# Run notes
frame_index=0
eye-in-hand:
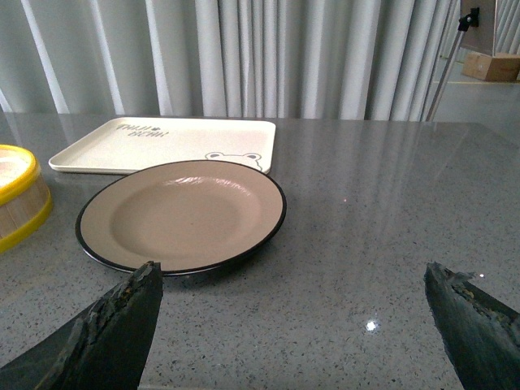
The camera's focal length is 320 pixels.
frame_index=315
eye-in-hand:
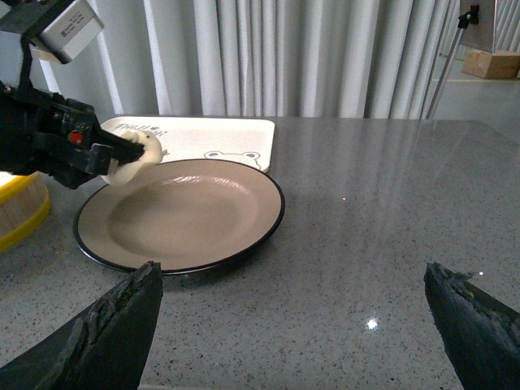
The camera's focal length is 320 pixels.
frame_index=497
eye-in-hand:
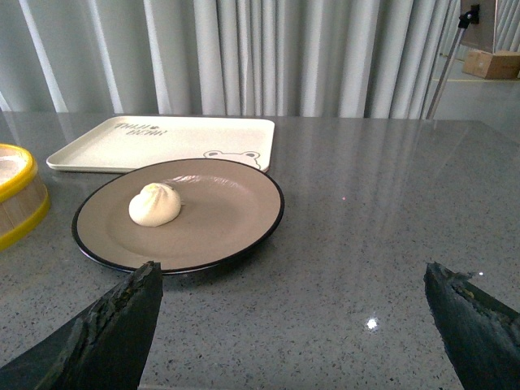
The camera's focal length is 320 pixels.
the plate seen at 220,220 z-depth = 374 mm
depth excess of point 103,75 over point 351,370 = 556 mm
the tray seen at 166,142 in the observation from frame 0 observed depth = 642 mm
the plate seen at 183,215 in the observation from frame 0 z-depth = 385 mm
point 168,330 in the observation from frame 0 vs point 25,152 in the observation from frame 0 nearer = point 168,330 in the observation from frame 0
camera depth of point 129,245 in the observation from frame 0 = 329 mm
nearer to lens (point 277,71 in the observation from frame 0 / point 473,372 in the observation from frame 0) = point 473,372 in the observation from frame 0
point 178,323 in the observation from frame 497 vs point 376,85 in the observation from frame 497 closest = point 178,323 in the observation from frame 497
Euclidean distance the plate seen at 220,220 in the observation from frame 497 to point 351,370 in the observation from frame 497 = 204 mm
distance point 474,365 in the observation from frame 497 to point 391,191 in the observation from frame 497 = 419 mm
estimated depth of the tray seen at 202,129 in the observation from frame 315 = 697 mm
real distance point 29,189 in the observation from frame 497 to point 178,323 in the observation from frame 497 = 267 mm
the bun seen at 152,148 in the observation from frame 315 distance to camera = 352 mm
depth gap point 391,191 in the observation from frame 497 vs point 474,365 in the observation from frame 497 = 392 mm
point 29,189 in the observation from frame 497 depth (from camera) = 389 mm
